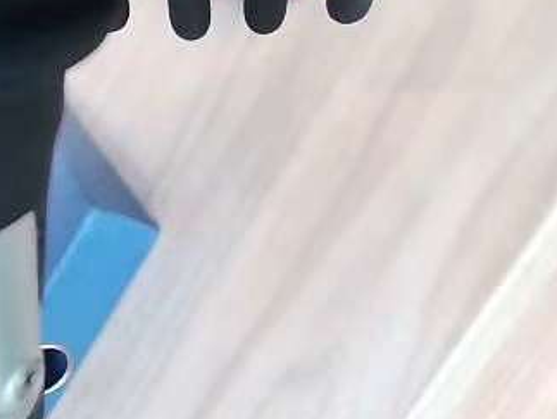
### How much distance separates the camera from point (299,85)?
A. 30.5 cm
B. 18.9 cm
A. 30.5 cm

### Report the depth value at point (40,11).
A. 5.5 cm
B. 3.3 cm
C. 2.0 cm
A. 5.5 cm

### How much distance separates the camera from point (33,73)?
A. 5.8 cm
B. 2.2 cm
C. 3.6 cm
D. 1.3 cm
A. 5.8 cm

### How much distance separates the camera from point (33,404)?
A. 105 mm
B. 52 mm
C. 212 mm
A. 105 mm

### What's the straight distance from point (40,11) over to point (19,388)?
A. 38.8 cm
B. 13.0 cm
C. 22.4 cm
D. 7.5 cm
D. 7.5 cm

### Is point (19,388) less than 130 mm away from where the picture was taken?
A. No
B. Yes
B. Yes

